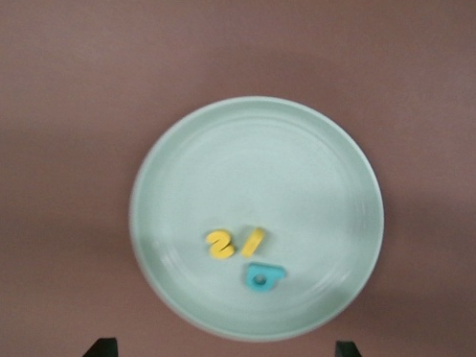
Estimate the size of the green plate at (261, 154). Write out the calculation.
True span ≈ 20.0 cm
Edge pixels: (129, 219), (383, 219)
Span in pixels = 383 - 129 = 254 px
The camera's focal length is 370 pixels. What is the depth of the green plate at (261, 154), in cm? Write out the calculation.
Depth = focal length × true span / span in pixels = 370 × 20.0 / 254 = 29.1 cm
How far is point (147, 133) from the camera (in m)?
0.31
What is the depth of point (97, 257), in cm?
33.7
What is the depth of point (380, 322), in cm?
33.4
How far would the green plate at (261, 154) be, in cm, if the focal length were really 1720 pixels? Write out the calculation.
Depth = focal length × true span / span in pixels = 1720 × 20.0 / 254 = 135.4 cm
